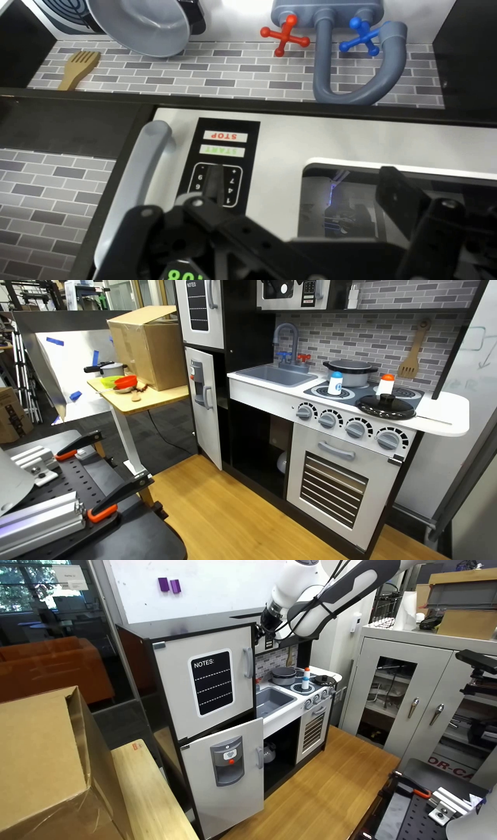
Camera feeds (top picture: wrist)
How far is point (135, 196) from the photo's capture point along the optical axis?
0.558 ft

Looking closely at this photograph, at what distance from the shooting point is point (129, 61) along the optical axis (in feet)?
1.46

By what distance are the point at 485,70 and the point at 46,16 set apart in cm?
59.2

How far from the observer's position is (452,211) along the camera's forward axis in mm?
109

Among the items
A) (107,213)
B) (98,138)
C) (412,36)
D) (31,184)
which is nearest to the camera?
(107,213)

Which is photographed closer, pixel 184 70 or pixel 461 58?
pixel 461 58

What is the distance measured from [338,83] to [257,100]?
0.654 ft

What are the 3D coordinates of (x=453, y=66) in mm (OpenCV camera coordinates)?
(236, -86, 329)

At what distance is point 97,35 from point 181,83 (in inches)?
7.34

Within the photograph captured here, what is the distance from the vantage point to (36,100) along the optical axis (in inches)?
10.22

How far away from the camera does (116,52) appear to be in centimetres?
46.0

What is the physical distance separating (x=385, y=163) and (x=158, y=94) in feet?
1.04

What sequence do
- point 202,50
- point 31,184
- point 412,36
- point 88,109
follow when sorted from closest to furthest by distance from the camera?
point 88,109 → point 31,184 → point 412,36 → point 202,50

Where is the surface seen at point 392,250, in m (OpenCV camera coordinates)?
(0.046, 0.035, 0.092)

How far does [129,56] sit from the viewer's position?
1.479ft

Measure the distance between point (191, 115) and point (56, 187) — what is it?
0.800 ft

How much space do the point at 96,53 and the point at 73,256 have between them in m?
0.31

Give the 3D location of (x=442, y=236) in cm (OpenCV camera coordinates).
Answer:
(6.1, 3.0, 8.9)

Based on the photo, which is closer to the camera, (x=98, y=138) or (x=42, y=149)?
(x=98, y=138)

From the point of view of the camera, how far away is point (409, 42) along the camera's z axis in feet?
1.27

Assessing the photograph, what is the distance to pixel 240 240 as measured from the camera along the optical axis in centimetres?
8.7

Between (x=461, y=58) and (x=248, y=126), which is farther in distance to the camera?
(x=461, y=58)

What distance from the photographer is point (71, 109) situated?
10.34 inches
